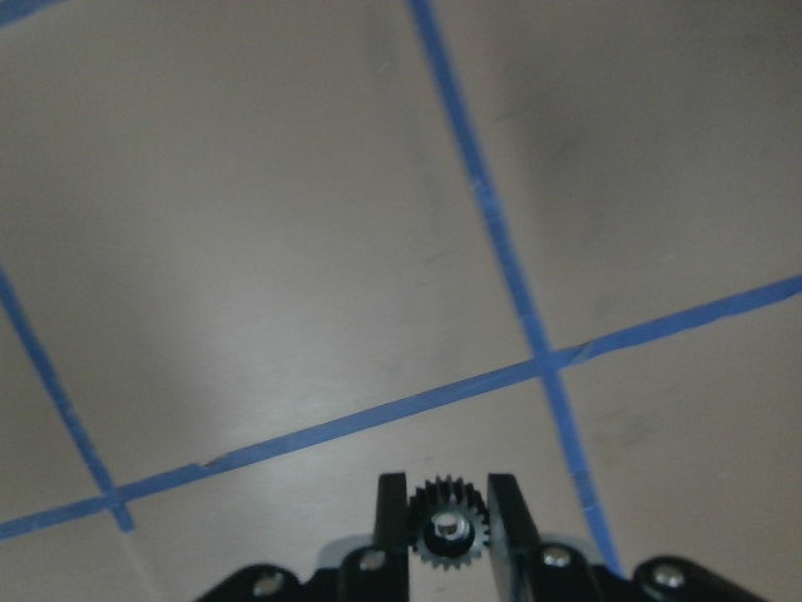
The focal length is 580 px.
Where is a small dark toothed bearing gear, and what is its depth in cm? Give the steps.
Location: (449, 532)
Opposite edges: (449, 475), (449, 567)
Apparent size = 567 − 475 = 92 px
Real size ≈ 2.3 cm
Depth = focal length × real size / apparent size = 580 × 2.3 / 92 = 14.5 cm
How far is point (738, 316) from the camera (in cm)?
28.1
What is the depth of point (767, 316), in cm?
28.0
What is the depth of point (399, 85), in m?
0.261
